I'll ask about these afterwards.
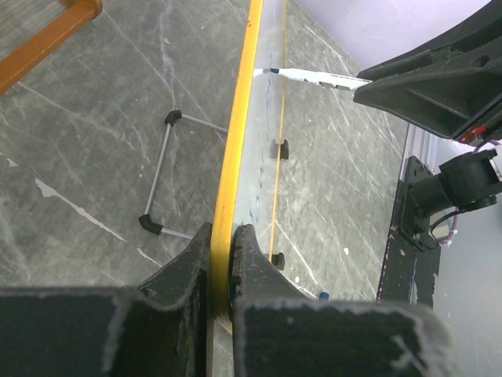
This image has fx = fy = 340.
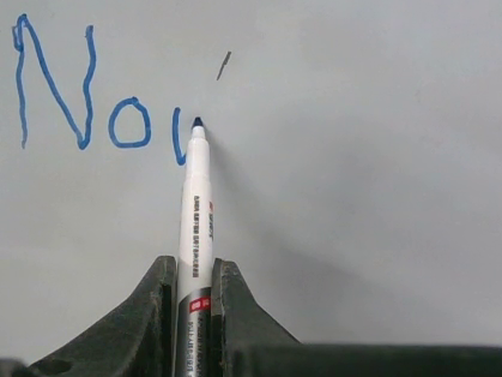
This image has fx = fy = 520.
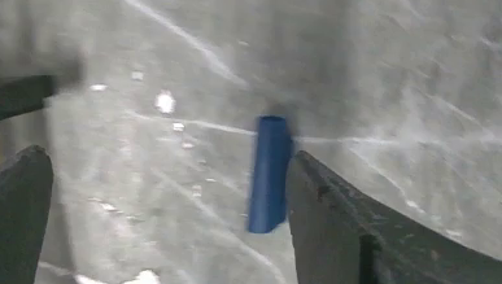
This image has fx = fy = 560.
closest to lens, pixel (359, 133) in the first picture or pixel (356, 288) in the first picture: pixel (356, 288) in the first picture
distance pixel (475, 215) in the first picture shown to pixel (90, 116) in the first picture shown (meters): 0.78
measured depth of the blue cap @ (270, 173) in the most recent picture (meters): 0.21
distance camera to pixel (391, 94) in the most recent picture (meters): 0.19
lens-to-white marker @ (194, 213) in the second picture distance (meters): 0.15
